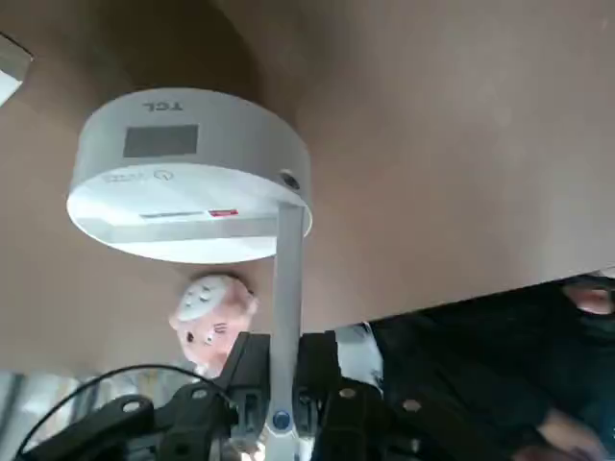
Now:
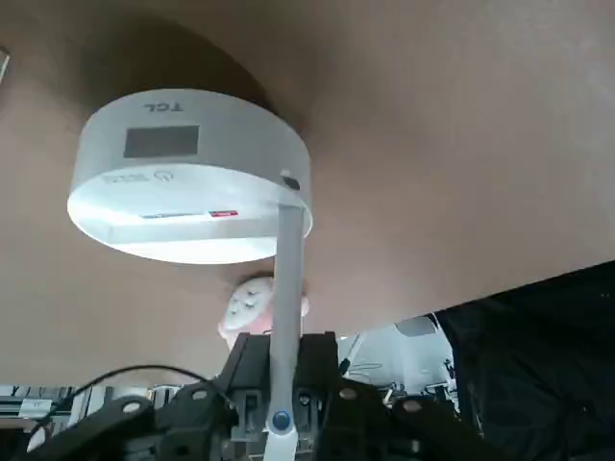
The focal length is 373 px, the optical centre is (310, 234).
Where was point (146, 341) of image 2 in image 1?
[88, 328]
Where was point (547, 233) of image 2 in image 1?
[466, 261]
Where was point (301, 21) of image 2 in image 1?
[289, 73]
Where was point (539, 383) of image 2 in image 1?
[452, 393]
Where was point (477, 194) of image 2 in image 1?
[413, 223]
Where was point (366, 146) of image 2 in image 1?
[327, 173]
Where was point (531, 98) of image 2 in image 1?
[459, 155]
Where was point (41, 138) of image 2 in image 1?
[39, 128]
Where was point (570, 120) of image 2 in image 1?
[486, 175]
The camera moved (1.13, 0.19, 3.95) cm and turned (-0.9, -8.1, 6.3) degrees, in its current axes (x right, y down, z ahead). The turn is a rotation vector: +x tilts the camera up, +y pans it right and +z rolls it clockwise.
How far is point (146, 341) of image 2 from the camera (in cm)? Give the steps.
In image 1: (88, 328)
Lens distortion: small
Corrected for the turn = (88, 328) rotated by (0.9, 8.1, -6.3) degrees = (165, 335)
Disparity in x = 165 - 146 = 19 px
Pixels from centre = 165 - 310 = -145 px
Depth = (focal length × move right - pixels from centre × move ahead) / disparity = (373 × 1.13 - (-145) × 3.95) / 19 = (421.49 - (-572.75)) / 19 = 994.24 / 19 = 52.3 cm
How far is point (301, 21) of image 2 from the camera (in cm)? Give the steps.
In image 1: (289, 73)
Lens distortion: small
Corrected for the turn = (289, 73) rotated by (0.9, 8.1, -6.3) degrees = (324, 67)
Disparity in y = 67 - 21 = 46 px
Pixels from centre = 67 - 234 = -167 px
Depth = (focal length × move down - pixels from centre × move ahead) / disparity = (373 × 0.19 - (-167) × 3.95) / 46 = (70.87 - (-659.65)) / 46 = 730.52 / 46 = 15.9 cm
